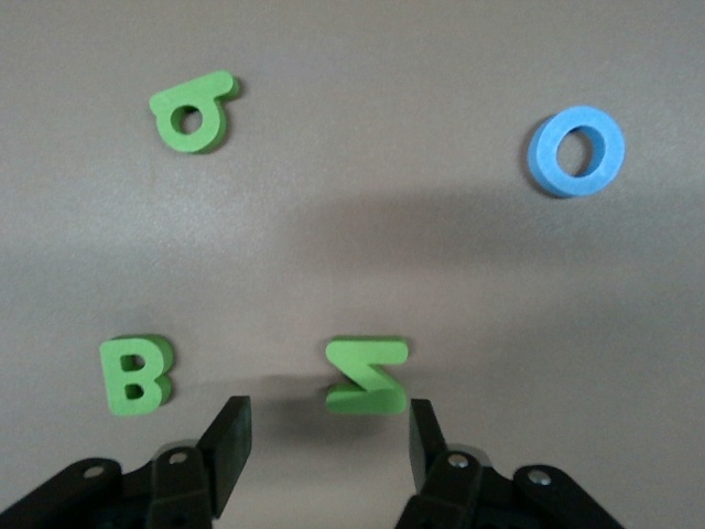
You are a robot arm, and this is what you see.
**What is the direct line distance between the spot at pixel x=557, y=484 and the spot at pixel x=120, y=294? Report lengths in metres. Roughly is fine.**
0.16

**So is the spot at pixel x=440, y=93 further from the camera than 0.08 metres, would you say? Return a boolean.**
True

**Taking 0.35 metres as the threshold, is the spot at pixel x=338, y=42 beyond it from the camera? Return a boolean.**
False

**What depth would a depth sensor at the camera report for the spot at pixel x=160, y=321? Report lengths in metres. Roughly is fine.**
0.17

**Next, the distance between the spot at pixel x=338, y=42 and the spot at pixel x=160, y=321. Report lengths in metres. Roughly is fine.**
0.13

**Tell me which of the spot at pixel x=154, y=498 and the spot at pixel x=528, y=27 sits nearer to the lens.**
spot at pixel x=154, y=498

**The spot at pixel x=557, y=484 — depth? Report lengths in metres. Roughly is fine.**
0.10

